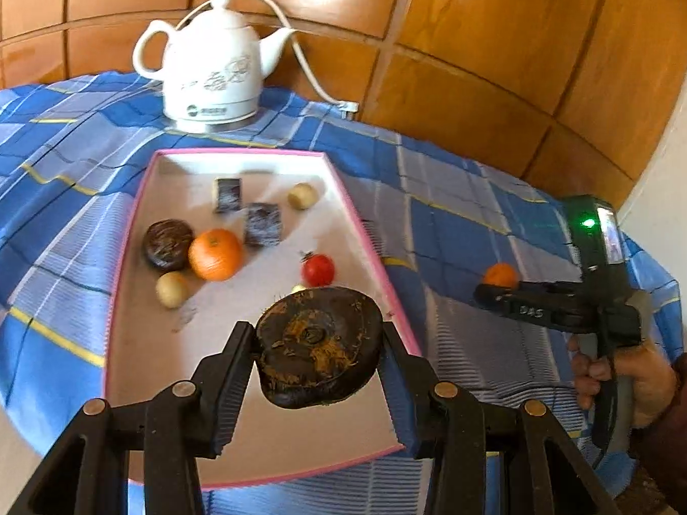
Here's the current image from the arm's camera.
| width (the tangerine at (215, 253)) | 3.8 centimeters |
| sensor-to-white kettle distance | 34.3 centimeters |
| more distant of the tangerine at (215, 253) / the pink-rimmed tray | the tangerine |
| line length the cherry tomato at (317, 267) to the tangerine at (215, 253) | 7.4 centimeters |
